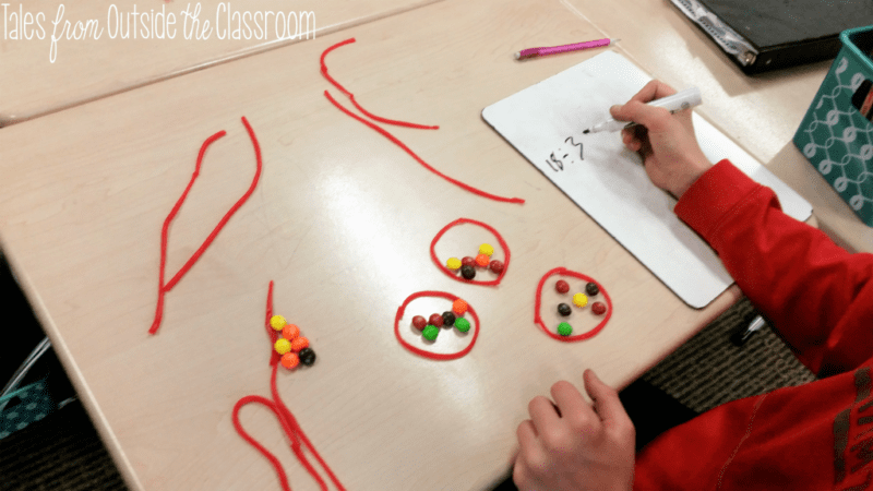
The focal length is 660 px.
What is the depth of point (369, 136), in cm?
64.3
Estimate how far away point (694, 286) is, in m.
0.588
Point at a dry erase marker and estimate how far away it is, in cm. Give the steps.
Pixel: (664, 103)
Opposite edges: (584, 133), (700, 93)
Size in pixels = √((700 - 584)² + (133 - 93)²) = 123 px
Physical size ≈ 12.2 cm
Distance from the camera = focal length × physical size / size in pixels = 660 × 12.2 / 123 = 65.5 cm
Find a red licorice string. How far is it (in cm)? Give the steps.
Pixel: (212, 236)
Opposite edges: (148, 332), (247, 120)
Size in pixels = √((247 - 148)² + (332 - 120)²) = 234 px
Physical size ≈ 18.8 cm
Distance from the camera = focal length × physical size / size in pixels = 660 × 18.8 / 234 = 53.0 cm
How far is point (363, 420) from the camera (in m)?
0.492
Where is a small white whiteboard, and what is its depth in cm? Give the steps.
Pixel: (623, 169)
Opposite edges: (528, 87), (731, 280)
Size in pixels = √((731 - 528)² + (280 - 87)²) = 280 px
Physical size ≈ 28.1 cm
Distance from the camera = focal length × physical size / size in pixels = 660 × 28.1 / 280 = 66.2 cm
